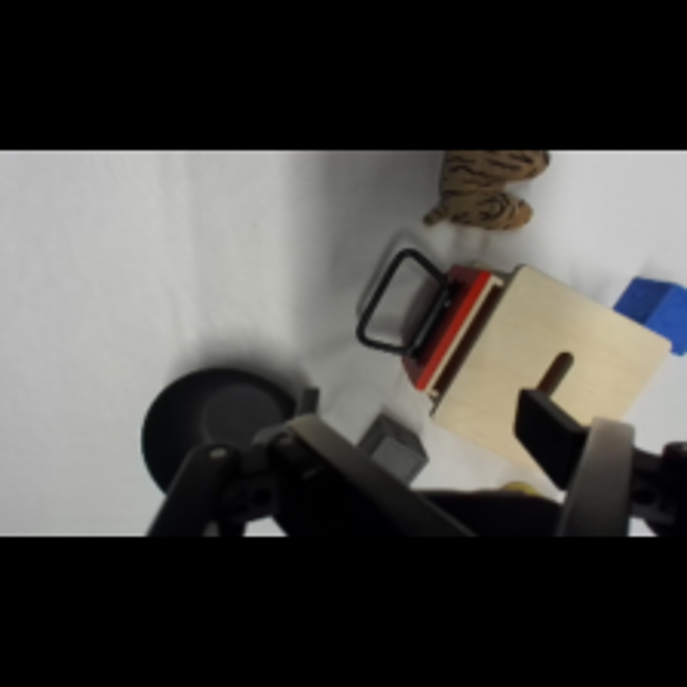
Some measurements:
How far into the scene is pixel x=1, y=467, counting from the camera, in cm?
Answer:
Maybe 45.1 cm.
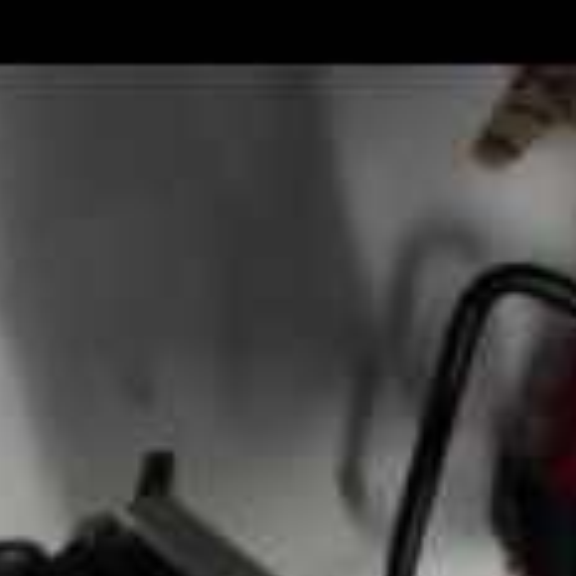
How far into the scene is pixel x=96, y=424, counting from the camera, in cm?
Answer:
Maybe 18.5 cm.
